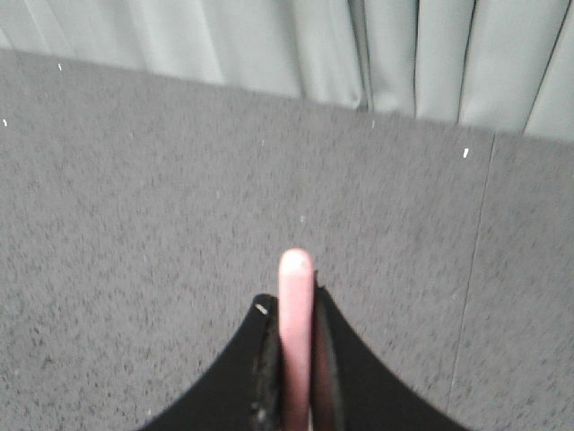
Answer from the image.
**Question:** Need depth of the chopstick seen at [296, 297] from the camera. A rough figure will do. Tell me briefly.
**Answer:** The distance from the camera to the chopstick seen at [296, 297] is 94mm.

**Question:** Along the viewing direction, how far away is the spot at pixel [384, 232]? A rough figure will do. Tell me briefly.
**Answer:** In camera coordinates, the spot at pixel [384, 232] has a depth of 410mm.

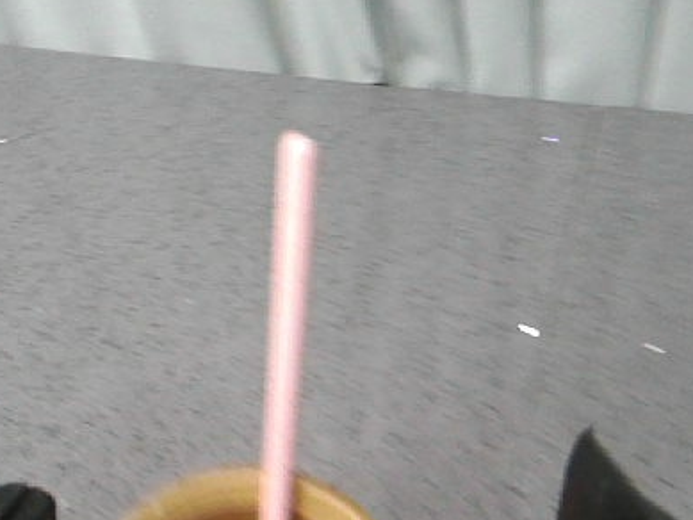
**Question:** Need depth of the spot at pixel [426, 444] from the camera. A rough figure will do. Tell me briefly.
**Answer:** The distance from the camera to the spot at pixel [426, 444] is 405mm.

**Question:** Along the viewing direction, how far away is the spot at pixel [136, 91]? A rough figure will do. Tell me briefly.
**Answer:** In camera coordinates, the spot at pixel [136, 91] has a depth of 686mm.

